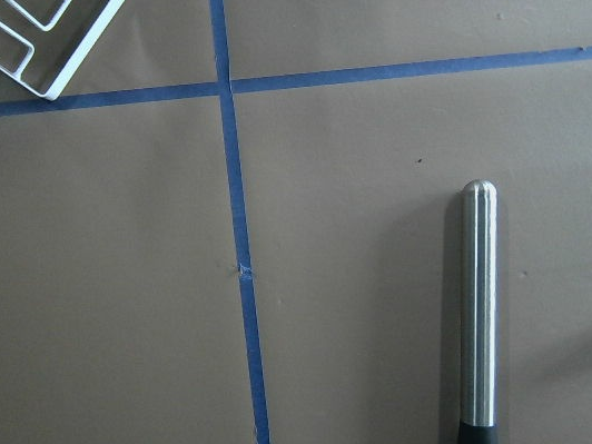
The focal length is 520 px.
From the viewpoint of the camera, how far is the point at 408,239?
38.0 centimetres

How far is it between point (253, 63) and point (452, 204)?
0.179 m

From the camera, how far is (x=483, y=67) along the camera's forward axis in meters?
0.377

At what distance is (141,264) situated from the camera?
37.9 centimetres

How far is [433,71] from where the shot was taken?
0.377 meters

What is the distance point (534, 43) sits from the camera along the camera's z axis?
37.7cm

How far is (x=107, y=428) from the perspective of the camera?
1.252ft

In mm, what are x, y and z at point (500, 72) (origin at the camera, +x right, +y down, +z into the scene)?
(151, -110, 377)

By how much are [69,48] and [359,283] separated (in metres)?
0.268

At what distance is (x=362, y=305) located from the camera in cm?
38.1

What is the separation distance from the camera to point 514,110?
0.378m

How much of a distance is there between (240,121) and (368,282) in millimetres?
150

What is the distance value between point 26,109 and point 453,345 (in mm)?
354

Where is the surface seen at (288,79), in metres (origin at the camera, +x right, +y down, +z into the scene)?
(-0.005, -0.104, 0.376)

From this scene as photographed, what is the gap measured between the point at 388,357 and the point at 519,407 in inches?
4.18

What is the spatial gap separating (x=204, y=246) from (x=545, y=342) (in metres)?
0.264

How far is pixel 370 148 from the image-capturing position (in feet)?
1.241

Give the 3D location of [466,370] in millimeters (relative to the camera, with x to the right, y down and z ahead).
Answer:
(122, 106, 366)
